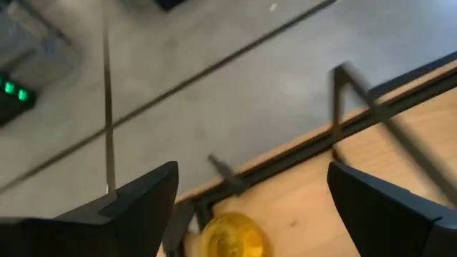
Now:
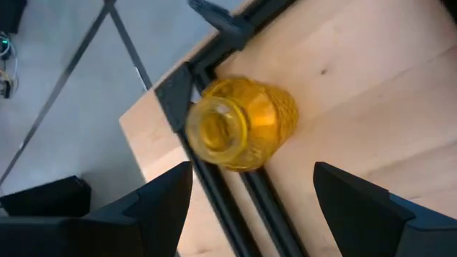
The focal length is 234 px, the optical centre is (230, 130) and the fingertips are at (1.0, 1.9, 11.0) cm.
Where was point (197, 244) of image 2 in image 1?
out of view
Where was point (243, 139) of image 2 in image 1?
out of view
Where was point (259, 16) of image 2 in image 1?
[255, 176]
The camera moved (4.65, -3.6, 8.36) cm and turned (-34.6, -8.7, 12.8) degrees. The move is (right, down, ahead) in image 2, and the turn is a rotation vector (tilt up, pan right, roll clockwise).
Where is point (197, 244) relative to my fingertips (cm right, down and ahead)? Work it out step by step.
Match in image 1: out of view, so can't triangulate
Depth ≈ 32.0 cm
Right of the camera = (x − centre x) × depth / focal length = (197 − 230) × 32.0 / 234 = -4.5 cm
Down from the camera = (y − centre y) × depth / focal length = (244 − 130) × 32.0 / 234 = 15.6 cm
Offset = (right, down, depth) − fingertips = (-4.5, 15.6, 32.0) − (1.0, 1.9, 11.0) = (-5.5, 13.7, 21.0) cm
If I closed now, would that point be between the fingertips? no
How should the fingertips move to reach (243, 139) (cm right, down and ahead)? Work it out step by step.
Match in image 1: out of view, so can't triangulate
Depth ≈ 14.9 cm
Right of the camera = (x − centre x) × depth / focal length = (243 − 230) × 14.9 / 234 = 0.8 cm
Down from the camera = (y − centre y) × depth / focal length = (139 − 130) × 14.9 / 234 = 0.6 cm
Offset = (right, down, depth) − fingertips = (0.8, 0.6, 14.9) − (1.0, 1.9, 11.0) = (-0.2, -1.3, 3.9) cm
If I closed now, would that point be between the fingertips? no
